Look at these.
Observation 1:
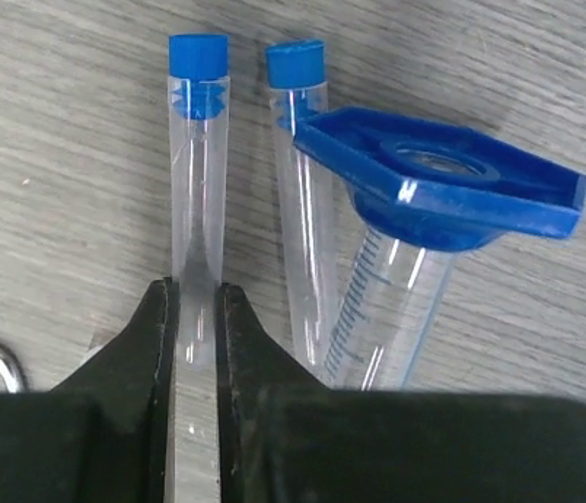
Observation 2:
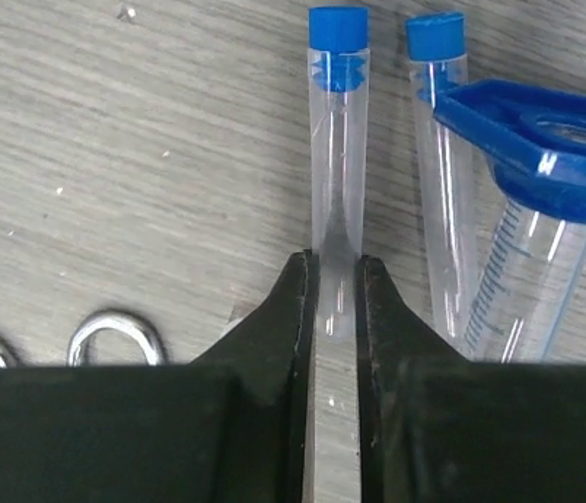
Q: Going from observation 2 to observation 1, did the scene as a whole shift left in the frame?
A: yes
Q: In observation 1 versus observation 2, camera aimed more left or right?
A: right
